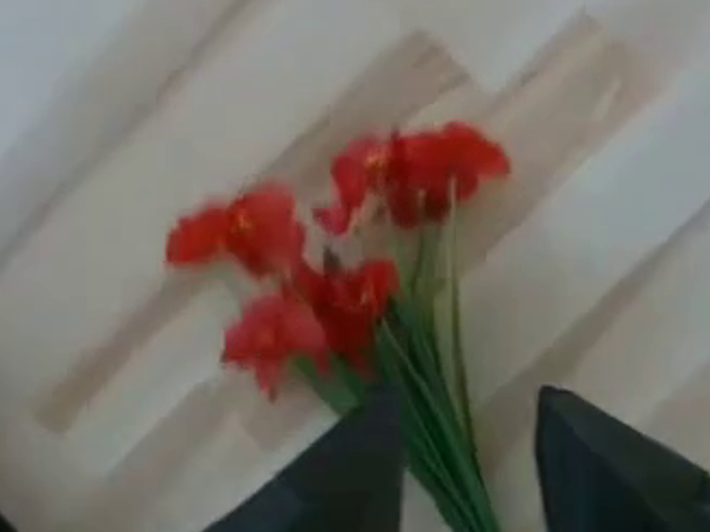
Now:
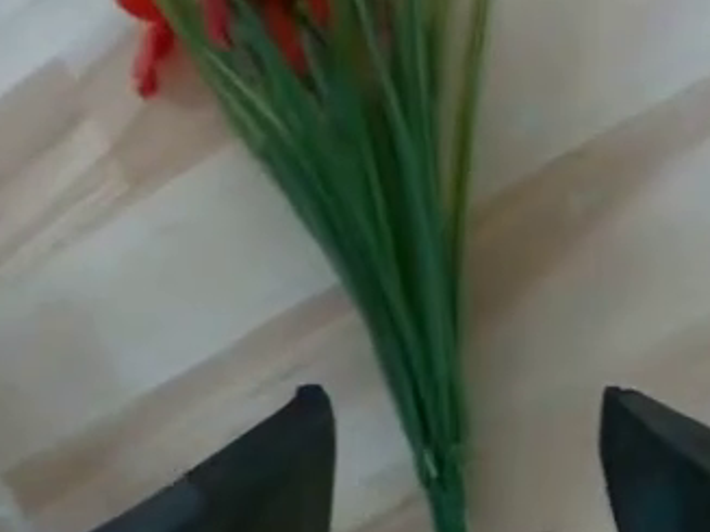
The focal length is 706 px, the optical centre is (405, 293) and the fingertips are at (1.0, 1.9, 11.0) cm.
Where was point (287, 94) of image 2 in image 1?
[360, 387]
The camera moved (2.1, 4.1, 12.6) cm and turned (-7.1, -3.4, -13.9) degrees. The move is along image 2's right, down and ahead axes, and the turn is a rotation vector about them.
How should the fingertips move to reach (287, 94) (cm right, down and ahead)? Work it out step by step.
In image 1: (360, 387)
Lens distortion: small
With the camera's turn undone = (360, 387) rotated by (7.1, 3.4, 13.9) degrees = (391, 291)
Shift in y = 291 − 94 = 197 px
Pixels from centre = 291 − 293 = -2 px
Depth = (focal length × move down − pixels from centre × move ahead) / shift = (706 × 4.1 − (-2) × 12.6) / 197 = (2894.6 − (-25.2)) / 197 = 2919.8 / 197 = 14.8 cm
Right of the camera = (x − centre x) × depth / focal length = (287 − 405) × 14.8 / 706 = -2.5 cm
Down from the camera = (y − centre y) × depth / focal length = (94 − 293) × 14.8 / 706 = -4.2 cm
Offset = (right, down, depth) − fingertips = (-2.5, -4.2, 14.8) − (1.0, 1.9, 11.0) = (-3.5, -6.1, 3.8) cm
Between the fingers? no
